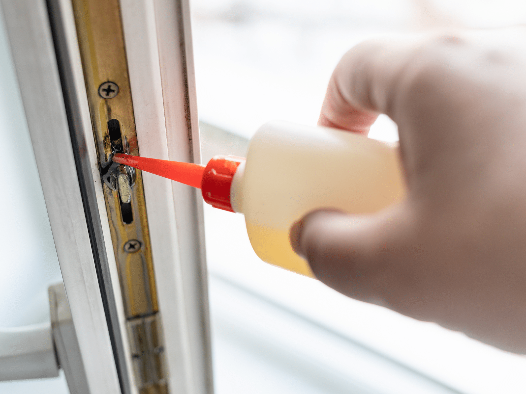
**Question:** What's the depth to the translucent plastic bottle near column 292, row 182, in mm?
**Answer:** 181 mm

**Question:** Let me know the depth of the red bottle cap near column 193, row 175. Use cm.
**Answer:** 20 cm

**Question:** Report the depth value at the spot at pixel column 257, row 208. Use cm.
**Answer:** 19 cm

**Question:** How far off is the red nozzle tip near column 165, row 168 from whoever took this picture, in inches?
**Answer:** 8 in

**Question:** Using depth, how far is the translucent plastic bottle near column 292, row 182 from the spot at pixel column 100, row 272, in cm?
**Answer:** 8 cm

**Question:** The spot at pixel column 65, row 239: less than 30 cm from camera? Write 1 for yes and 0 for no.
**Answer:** 1

